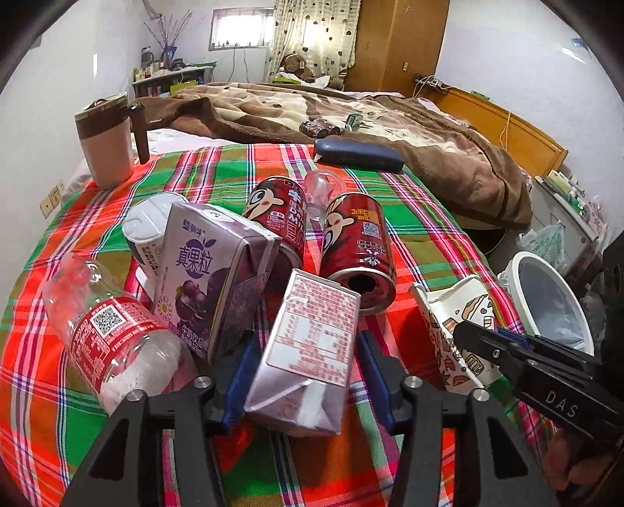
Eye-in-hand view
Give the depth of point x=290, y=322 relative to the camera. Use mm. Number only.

94

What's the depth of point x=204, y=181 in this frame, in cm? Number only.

25.5

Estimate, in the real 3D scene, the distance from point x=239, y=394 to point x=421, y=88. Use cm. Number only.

232.2

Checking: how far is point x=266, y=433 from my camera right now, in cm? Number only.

10.6

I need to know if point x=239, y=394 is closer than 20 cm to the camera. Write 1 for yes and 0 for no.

1

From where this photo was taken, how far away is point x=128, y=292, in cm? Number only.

14.7

